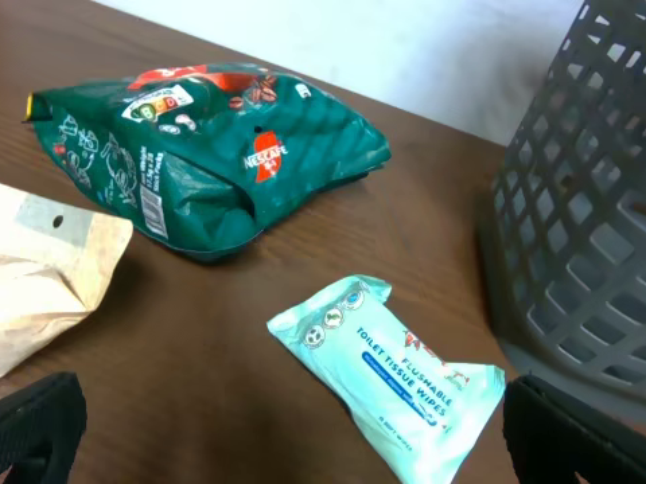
Input: Let me check the distance from point [127, 429] to the pale blue wipes packet located at [389, 370]. Tell me briefly.
Output: Approximately 13.5 centimetres.
Input: Estimate how far from the lens point [147, 55] is. Tell me briefly.
Output: About 49.9 centimetres.
Input: Where along the depth axis is point [77, 153], counting from the camera? Tell me briefly.
Output: 28.9 centimetres or so.
Input: Give the pixel coordinates of the table.
Output: [290, 463]
